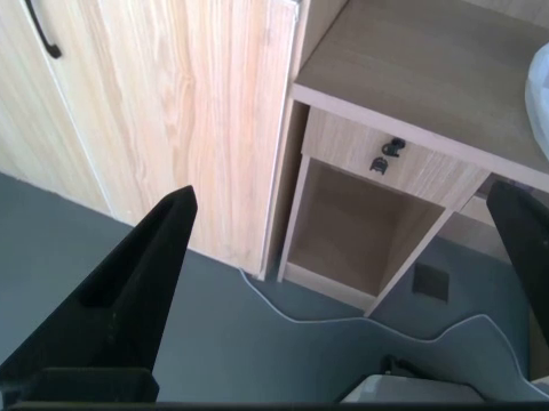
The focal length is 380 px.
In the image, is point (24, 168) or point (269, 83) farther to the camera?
point (24, 168)

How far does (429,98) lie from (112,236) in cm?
97.8

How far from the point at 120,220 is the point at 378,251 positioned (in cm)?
74.1

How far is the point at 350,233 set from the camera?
110.2cm

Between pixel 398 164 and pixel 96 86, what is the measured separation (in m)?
0.56

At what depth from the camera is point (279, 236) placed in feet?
3.22

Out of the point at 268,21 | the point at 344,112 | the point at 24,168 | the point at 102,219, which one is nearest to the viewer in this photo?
the point at 268,21

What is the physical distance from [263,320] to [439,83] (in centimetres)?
75.8

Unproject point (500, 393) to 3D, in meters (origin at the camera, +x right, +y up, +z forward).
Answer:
(0.624, -0.521, 0.978)

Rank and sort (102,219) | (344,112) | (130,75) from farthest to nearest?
1. (102,219)
2. (130,75)
3. (344,112)

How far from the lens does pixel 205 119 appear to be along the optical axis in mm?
676

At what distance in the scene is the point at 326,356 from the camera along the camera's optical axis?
1.01 metres

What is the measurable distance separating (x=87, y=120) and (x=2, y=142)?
0.37 metres

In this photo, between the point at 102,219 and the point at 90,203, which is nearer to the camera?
the point at 90,203

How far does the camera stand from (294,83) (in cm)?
55.5

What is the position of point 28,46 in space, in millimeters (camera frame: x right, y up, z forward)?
(-438, 285, 709)

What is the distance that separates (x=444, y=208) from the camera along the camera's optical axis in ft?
2.21

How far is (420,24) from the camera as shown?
0.72 metres

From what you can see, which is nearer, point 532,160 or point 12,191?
point 532,160

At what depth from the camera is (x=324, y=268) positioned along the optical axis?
3.369 feet

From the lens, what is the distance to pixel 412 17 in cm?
72.8

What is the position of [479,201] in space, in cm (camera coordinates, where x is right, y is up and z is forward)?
(33.9, 0.6, 59.6)

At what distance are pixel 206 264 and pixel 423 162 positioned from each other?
755mm
